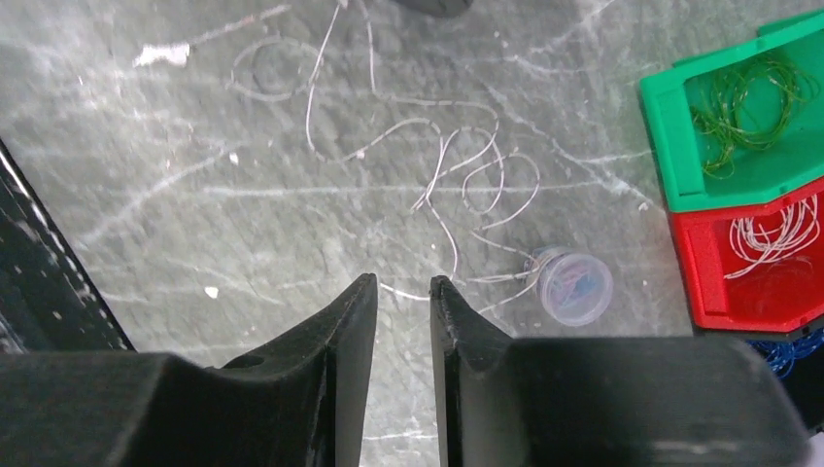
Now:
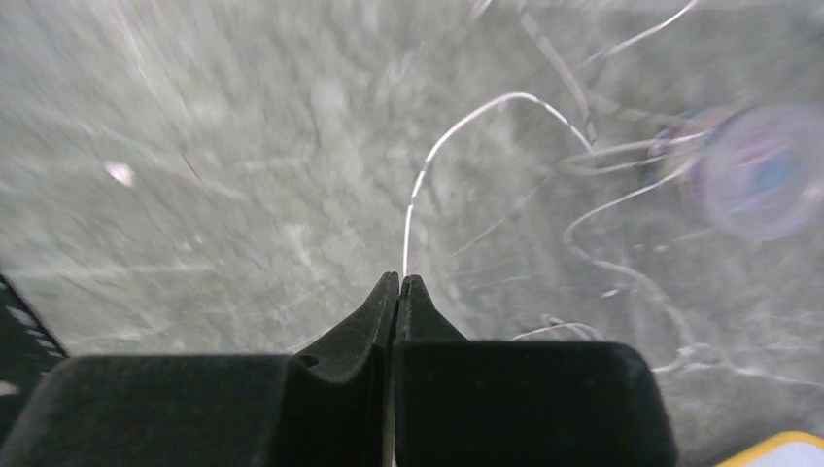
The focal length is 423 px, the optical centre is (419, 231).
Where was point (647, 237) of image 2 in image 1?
[527, 319]
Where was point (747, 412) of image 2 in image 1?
hidden
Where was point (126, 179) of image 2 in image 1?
[215, 295]
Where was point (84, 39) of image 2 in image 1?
[200, 222]
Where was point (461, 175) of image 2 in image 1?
[409, 286]
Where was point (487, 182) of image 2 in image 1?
[425, 290]
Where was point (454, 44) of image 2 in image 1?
[403, 216]
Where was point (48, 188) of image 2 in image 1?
[169, 301]
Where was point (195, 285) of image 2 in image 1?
hidden
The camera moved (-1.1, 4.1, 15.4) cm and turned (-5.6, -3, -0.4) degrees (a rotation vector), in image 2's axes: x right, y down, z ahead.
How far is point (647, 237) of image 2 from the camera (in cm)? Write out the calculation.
Same point in image 1: (527, 319)
Lens distortion: small
Corrected for the turn = (527, 319) rotated by (5.6, 3, 0.4) degrees = (549, 278)
Disparity in x = 549 - 647 = -98 px
Pixels from centre = 549 - 419 = 130 px
Depth = (focal length · move right - pixels from centre · move ahead) / disparity = (423 · (-1.1) - 130 · 15.4) / (-98) = (-465.3 - 2002) / (-98) = -2467.3 / (-98) = 25.2 cm
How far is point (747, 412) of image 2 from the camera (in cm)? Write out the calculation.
Same point in image 1: hidden, so can't triangulate
Depth ≈ 29.8 cm
